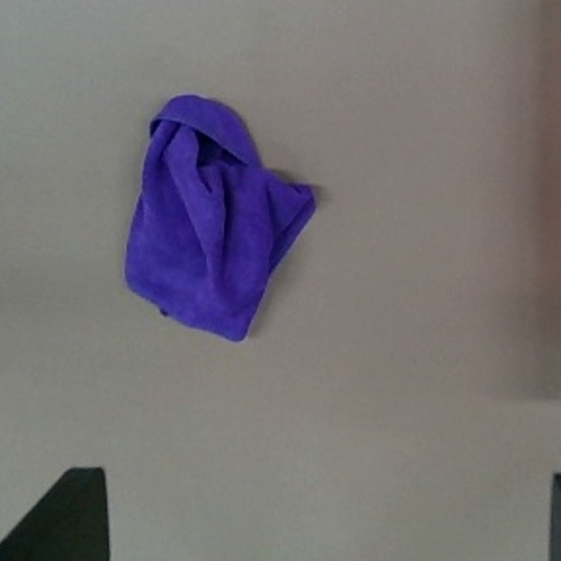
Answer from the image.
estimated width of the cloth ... 12.0cm
